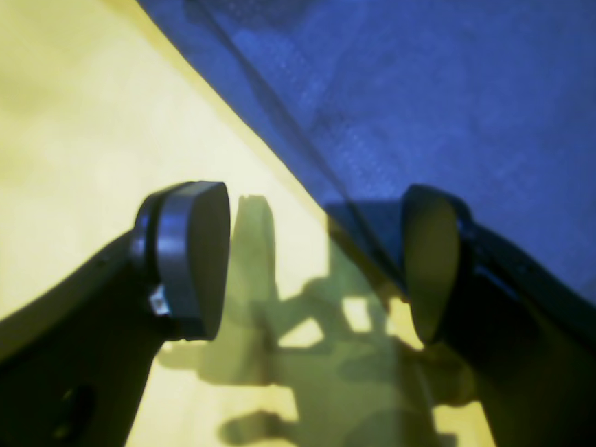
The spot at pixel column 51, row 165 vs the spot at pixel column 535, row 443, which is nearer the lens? the spot at pixel column 535, row 443
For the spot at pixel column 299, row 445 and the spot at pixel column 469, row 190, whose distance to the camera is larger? the spot at pixel column 299, row 445
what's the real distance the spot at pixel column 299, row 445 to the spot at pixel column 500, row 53 196 mm
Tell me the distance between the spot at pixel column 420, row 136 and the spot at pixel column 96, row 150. 137 mm
